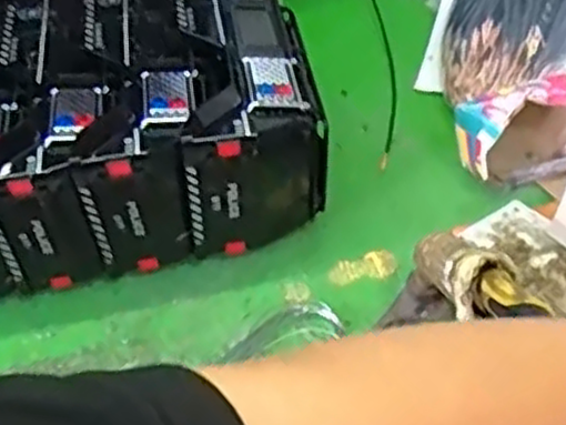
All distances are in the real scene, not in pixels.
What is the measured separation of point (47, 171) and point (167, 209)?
75mm

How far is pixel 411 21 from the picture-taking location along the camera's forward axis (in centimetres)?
72.1

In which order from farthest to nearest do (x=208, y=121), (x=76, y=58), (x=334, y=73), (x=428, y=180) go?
(x=334, y=73), (x=428, y=180), (x=76, y=58), (x=208, y=121)

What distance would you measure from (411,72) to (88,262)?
12.41 inches

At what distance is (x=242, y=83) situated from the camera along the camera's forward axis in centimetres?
49.9

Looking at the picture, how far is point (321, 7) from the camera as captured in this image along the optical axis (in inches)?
30.12

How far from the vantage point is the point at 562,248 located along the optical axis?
1.724 feet

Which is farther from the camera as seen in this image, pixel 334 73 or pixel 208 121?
pixel 334 73

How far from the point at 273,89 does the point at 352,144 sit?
142mm

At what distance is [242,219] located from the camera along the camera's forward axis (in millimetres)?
527

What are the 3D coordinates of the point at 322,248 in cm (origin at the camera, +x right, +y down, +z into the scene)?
(2.7, 2.4, 56.8)

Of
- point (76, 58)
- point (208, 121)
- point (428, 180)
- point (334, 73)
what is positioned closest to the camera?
point (208, 121)

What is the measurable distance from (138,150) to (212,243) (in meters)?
0.09

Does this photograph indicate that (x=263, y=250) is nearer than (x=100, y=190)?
No

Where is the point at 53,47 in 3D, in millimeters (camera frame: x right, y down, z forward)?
(-151, -109, 540)

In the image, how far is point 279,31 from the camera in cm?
55.9

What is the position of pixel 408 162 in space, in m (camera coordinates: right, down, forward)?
(0.094, -0.037, 0.610)

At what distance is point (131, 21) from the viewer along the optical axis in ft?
1.82

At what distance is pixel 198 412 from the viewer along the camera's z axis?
0.17m

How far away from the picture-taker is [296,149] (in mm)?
506

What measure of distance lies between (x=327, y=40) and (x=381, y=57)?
0.05m

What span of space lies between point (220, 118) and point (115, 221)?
0.299ft

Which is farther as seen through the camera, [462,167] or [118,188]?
[462,167]
